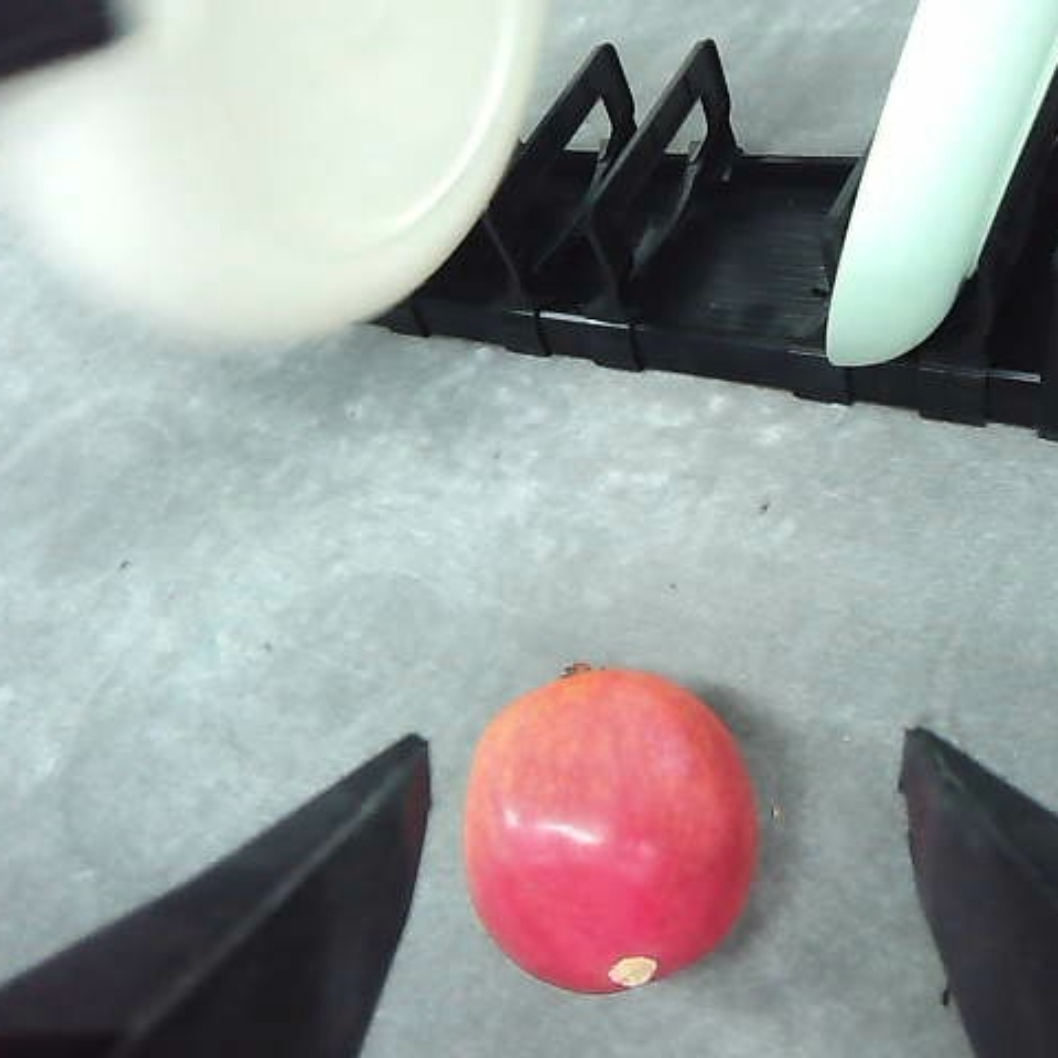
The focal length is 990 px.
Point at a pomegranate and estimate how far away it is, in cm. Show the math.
Pixel: (611, 803)
Opposite edges: (611, 671), (611, 990)
Size in the image = 990 − 671 = 319 px
Actual size ≈ 7.6 cm
Distance from the camera = focal length × actual size / size in the image = 990 × 7.6 / 319 = 23.6 cm
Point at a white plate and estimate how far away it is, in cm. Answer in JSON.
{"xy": [250, 170], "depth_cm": 27.3}
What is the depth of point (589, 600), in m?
0.35
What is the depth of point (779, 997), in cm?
26.1
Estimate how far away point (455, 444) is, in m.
0.42
